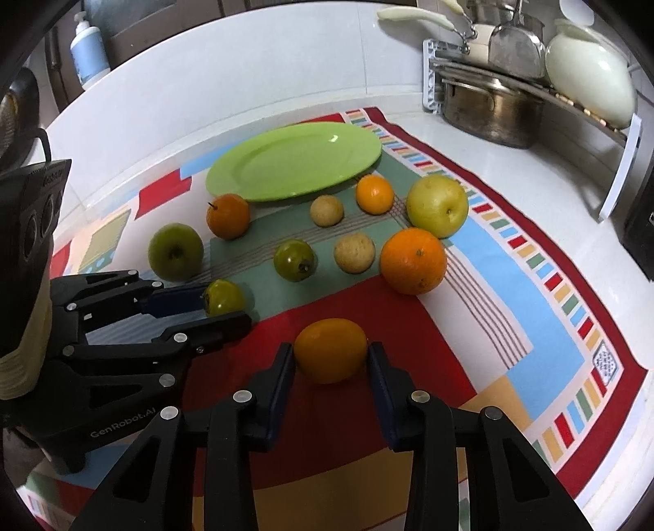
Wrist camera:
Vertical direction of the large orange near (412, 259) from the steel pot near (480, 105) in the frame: down
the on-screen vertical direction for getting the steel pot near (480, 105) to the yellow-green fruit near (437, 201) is down
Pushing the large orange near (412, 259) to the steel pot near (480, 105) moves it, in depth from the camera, farther
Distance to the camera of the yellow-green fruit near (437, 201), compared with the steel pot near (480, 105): closer.
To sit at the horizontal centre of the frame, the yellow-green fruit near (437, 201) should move left.
